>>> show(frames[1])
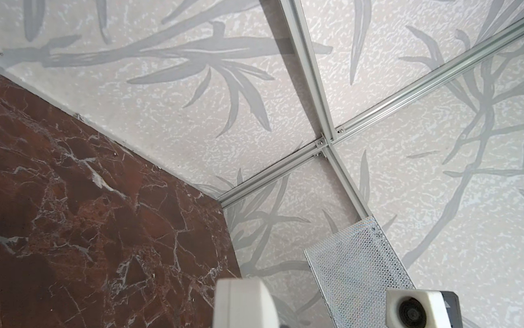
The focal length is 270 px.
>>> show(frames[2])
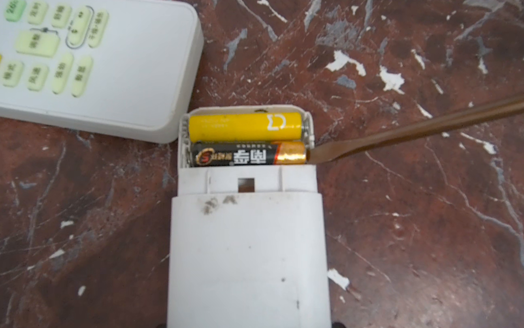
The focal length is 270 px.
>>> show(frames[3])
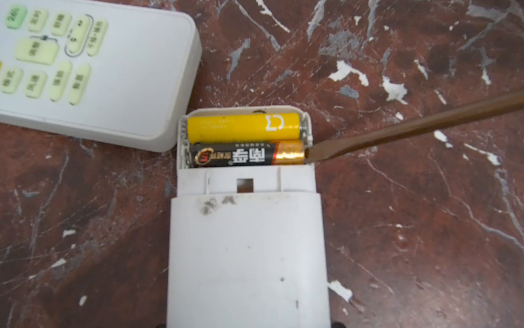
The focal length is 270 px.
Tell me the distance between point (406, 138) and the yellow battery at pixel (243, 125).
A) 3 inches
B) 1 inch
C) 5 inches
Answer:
A
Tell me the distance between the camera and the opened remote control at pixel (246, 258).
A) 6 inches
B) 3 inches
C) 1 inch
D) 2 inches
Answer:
B
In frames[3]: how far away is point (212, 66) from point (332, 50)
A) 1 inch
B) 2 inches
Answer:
B
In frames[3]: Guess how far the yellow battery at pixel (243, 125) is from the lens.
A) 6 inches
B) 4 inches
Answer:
B
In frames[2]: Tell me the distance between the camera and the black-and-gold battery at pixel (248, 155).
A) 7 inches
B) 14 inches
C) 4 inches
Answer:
C
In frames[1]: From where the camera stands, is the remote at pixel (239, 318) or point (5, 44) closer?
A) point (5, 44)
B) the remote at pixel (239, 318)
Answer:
B
